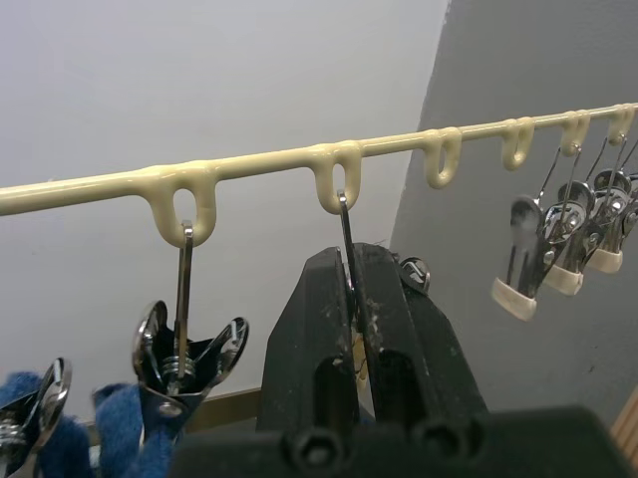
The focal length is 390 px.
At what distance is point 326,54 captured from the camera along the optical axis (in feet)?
2.339

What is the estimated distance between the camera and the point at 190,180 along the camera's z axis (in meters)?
0.102

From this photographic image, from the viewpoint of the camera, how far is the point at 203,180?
0.104 m

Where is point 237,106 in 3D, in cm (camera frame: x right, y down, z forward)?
(-14.3, -23.7, 69.7)

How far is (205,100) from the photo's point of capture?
673mm

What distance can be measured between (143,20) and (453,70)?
54.7cm

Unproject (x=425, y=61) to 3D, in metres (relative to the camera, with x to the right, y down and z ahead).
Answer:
(0.215, -0.363, 0.796)

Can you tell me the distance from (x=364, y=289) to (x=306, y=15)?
27.97 inches

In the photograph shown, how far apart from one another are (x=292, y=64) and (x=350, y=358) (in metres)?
0.715

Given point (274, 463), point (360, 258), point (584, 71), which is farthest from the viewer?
point (584, 71)

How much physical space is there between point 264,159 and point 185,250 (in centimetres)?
3.5

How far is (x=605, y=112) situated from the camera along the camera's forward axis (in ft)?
0.706

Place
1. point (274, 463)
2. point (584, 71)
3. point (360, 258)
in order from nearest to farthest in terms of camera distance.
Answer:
point (274, 463)
point (360, 258)
point (584, 71)

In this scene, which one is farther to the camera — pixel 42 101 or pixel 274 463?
pixel 42 101

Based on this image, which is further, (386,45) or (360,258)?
(386,45)

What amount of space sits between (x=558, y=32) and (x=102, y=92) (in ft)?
2.321

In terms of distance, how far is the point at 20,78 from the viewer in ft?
1.847

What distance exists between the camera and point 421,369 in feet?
0.206

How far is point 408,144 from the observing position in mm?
144

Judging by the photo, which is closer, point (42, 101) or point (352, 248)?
point (352, 248)

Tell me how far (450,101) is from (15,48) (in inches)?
27.95

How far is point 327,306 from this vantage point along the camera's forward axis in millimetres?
77

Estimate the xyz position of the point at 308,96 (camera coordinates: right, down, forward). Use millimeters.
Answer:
(-19, -269, 735)
